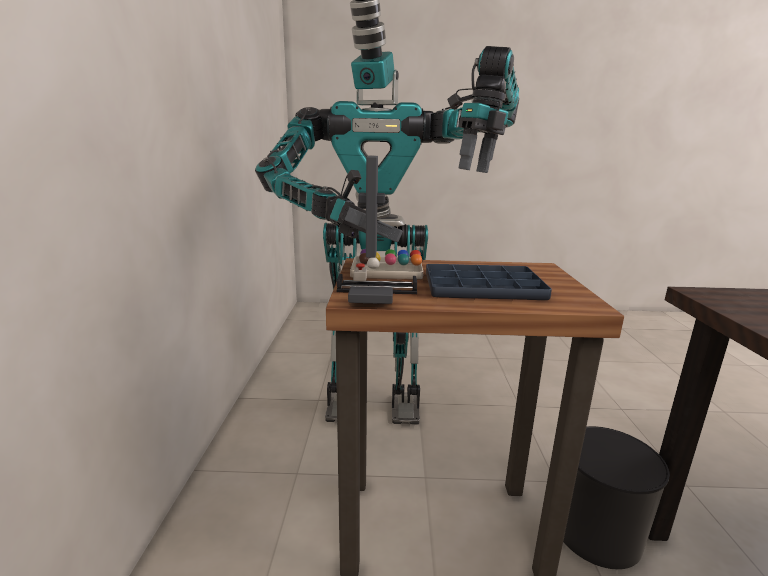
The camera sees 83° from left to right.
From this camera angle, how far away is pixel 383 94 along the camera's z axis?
8.679 feet

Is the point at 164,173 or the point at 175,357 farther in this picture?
the point at 175,357

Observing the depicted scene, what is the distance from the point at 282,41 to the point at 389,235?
2.127 metres

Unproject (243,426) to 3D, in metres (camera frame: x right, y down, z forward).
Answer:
(-0.568, 0.560, 1.739)

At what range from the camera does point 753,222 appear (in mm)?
2845

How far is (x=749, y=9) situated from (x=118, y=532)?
3.797 meters

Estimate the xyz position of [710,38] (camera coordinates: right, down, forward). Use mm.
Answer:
(1908, -1458, 2512)

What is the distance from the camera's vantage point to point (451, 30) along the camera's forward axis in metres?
2.527

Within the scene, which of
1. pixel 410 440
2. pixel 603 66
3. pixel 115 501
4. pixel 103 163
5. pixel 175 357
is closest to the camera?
pixel 103 163

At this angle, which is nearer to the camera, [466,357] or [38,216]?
[38,216]

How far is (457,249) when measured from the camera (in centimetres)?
294.7

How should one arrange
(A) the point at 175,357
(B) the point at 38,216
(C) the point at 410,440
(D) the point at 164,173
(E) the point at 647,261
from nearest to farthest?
(B) the point at 38,216
(D) the point at 164,173
(A) the point at 175,357
(C) the point at 410,440
(E) the point at 647,261

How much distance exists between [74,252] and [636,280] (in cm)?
318.4

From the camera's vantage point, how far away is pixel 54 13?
84.0cm

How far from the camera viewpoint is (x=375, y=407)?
1882 mm

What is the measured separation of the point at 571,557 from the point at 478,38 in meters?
2.597

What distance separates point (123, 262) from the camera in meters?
1.077

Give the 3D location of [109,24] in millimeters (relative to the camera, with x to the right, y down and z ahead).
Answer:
(-640, -614, 1002)

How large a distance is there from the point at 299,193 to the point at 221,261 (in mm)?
744

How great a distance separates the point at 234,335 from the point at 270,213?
797 millimetres

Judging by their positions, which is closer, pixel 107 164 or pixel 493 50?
pixel 493 50

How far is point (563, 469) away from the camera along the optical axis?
1.012m

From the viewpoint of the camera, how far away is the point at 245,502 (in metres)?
1.375
